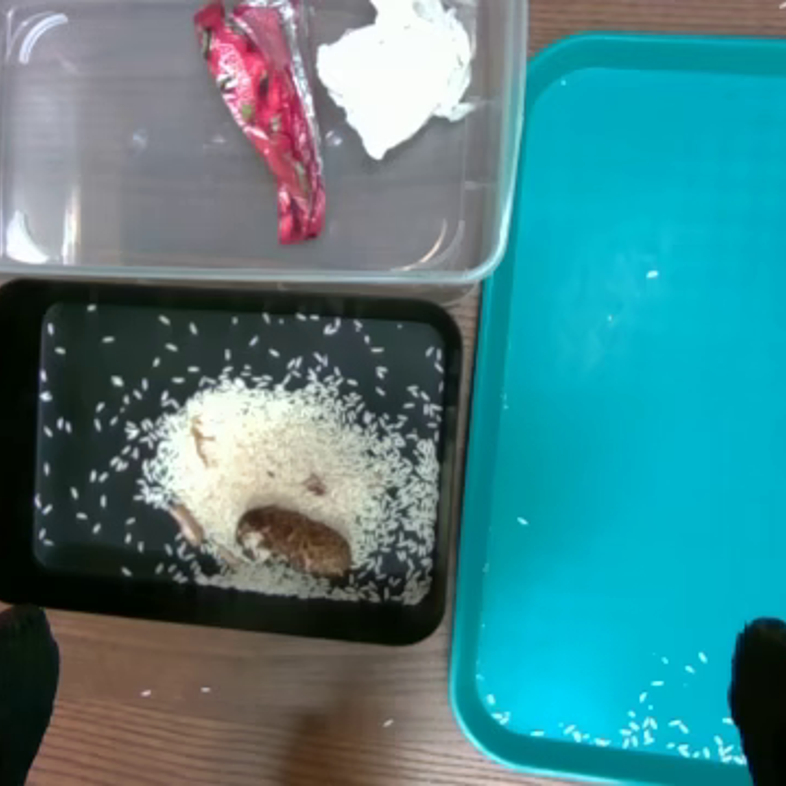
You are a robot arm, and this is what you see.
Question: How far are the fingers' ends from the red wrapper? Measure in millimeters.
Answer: 372 mm

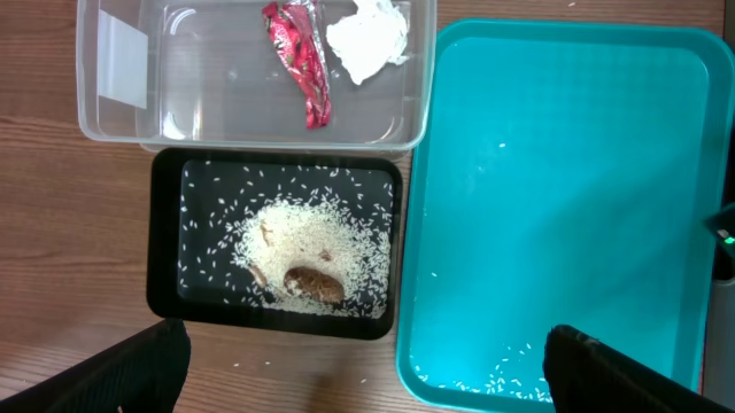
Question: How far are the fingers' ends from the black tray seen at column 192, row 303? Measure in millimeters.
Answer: 403 mm

